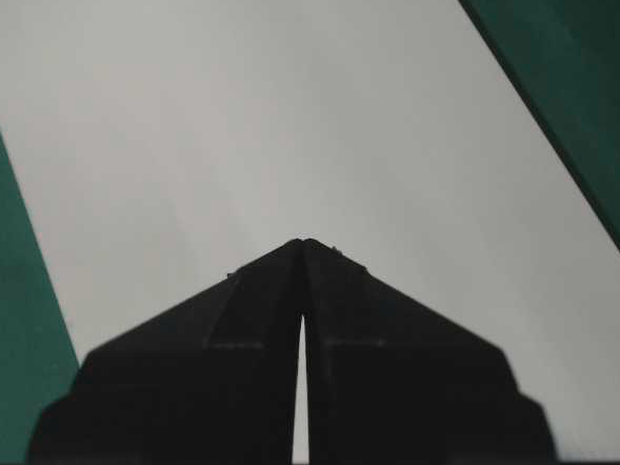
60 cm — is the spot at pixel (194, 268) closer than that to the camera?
yes
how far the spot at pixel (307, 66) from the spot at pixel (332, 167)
Close to 5.5 cm.
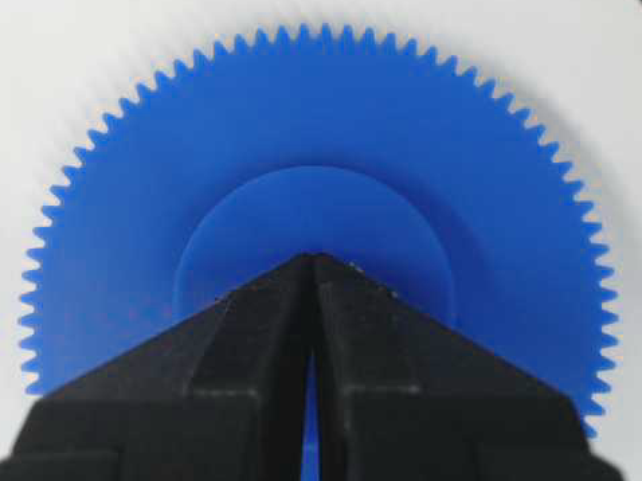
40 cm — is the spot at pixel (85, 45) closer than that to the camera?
yes
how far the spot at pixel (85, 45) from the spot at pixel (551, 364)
Close to 12.5 cm.
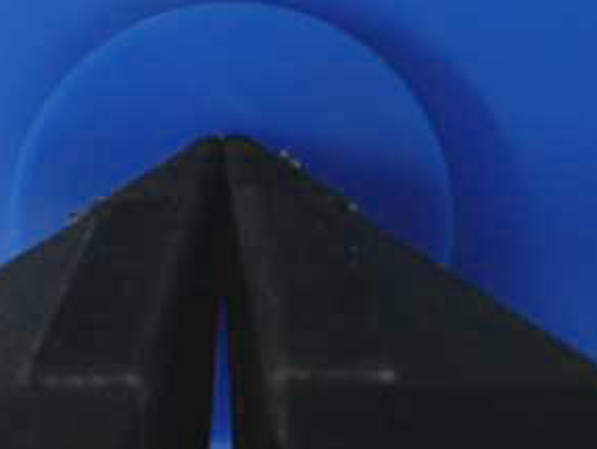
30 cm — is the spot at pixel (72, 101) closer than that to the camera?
yes
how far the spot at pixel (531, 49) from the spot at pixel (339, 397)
Close to 9.6 cm.
